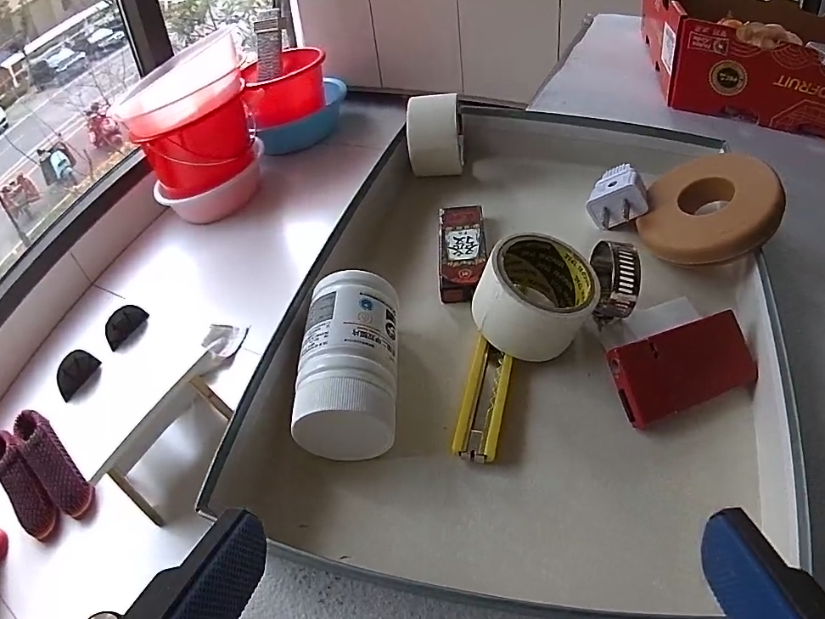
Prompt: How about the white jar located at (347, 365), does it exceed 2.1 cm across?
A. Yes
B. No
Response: A

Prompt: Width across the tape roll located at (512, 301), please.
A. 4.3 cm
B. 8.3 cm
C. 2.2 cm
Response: A

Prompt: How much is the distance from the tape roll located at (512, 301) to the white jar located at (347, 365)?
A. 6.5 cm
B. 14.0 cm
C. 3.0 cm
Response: A

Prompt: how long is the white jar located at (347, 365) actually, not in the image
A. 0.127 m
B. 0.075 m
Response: B

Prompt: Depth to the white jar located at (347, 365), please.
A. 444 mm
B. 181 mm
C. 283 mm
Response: B

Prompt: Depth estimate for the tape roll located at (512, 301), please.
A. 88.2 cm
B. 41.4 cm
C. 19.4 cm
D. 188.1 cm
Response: C

